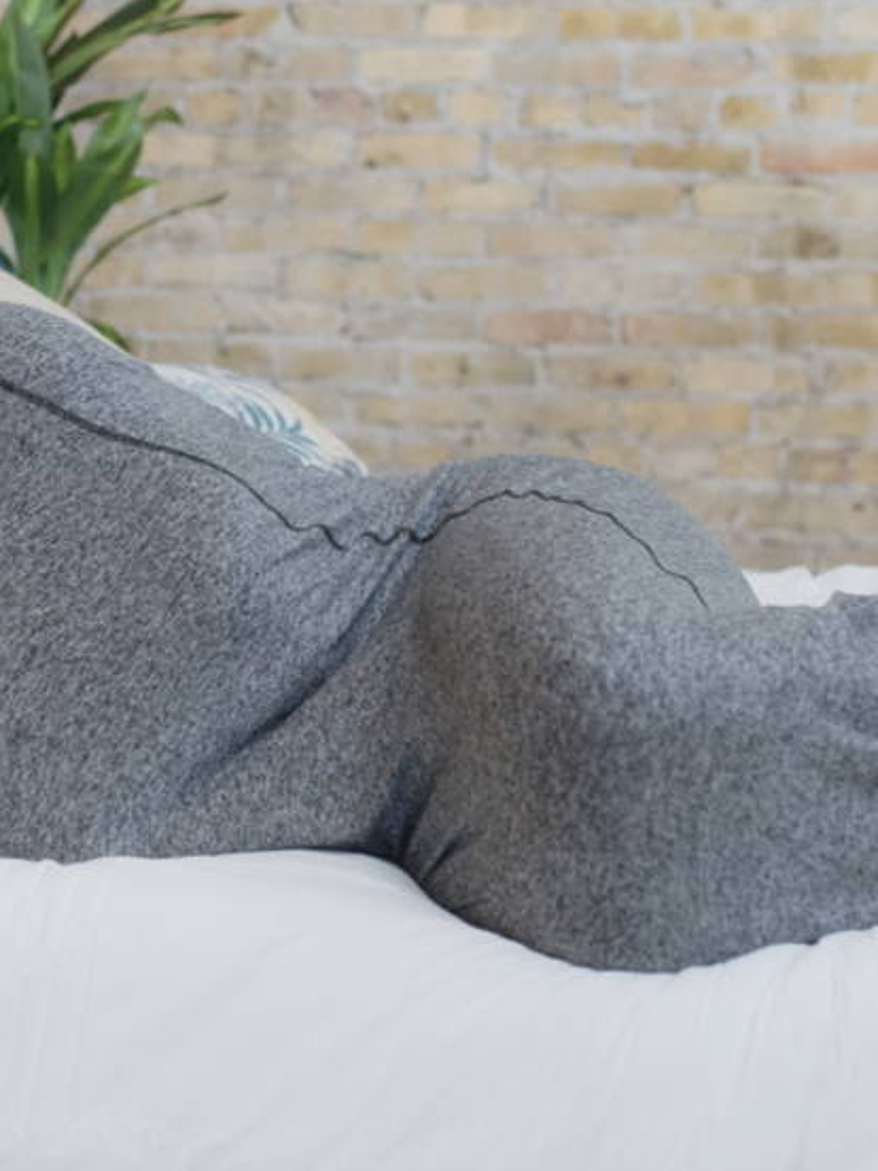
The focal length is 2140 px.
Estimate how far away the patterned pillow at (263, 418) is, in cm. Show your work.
Opposite edges: (172, 364), (361, 474)
Actual size ≈ 27.9 cm
Size in the image = √((361 - 172)² + (474 - 364)²) = 219 px
Depth = focal length · actual size / size in the image = 2140 · 27.9 / 219 = 272.6 cm
